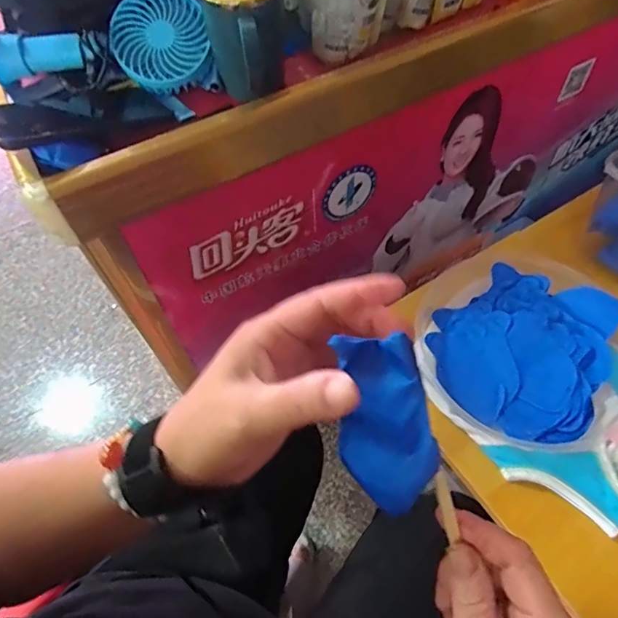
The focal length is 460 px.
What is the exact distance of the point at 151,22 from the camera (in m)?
0.468

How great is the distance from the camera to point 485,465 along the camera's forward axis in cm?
46.5

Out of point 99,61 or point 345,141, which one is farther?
point 345,141

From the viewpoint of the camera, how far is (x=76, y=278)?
46.24 inches

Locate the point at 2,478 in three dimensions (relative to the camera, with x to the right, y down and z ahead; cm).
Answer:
(-19.9, 11.0, 30.3)

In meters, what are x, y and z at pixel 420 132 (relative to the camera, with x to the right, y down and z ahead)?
(0.150, -0.237, 0.614)

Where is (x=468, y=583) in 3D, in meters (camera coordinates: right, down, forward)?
(0.084, 0.144, 0.241)

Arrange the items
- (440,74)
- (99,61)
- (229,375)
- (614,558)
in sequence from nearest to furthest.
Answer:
(229,375), (614,558), (99,61), (440,74)

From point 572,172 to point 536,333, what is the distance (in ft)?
2.060

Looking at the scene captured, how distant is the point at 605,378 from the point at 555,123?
504 mm

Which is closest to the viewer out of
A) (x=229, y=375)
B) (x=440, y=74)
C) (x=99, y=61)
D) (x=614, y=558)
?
(x=229, y=375)

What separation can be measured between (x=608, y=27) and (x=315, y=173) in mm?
504

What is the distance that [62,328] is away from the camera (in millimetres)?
1101

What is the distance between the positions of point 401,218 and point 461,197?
0.451 ft

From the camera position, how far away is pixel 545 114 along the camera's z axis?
75.3 centimetres

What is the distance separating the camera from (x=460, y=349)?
527mm

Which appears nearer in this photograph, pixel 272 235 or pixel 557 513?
pixel 557 513

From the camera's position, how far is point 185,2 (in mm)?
473

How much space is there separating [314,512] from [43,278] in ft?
2.864

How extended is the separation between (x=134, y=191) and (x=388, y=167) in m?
0.352

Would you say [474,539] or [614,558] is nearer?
[474,539]

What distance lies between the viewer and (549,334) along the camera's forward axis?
511 millimetres

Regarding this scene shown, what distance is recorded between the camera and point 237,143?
0.462m
